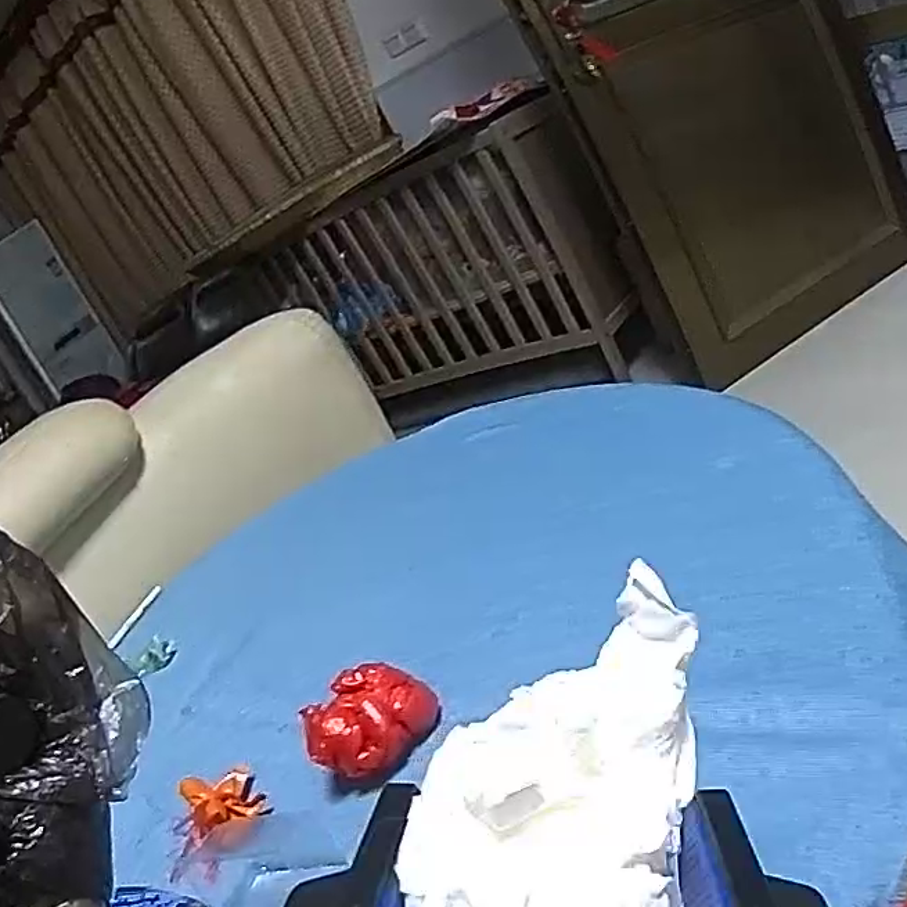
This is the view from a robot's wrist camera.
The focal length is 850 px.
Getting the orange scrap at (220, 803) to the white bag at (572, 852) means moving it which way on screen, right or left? Right
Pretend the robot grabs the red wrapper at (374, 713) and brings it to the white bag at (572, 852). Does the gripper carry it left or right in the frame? Right
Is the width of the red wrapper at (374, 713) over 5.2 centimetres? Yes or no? Yes
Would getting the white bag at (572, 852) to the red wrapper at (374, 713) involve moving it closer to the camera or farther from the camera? Farther
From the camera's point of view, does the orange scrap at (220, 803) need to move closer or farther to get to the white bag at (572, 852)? Closer
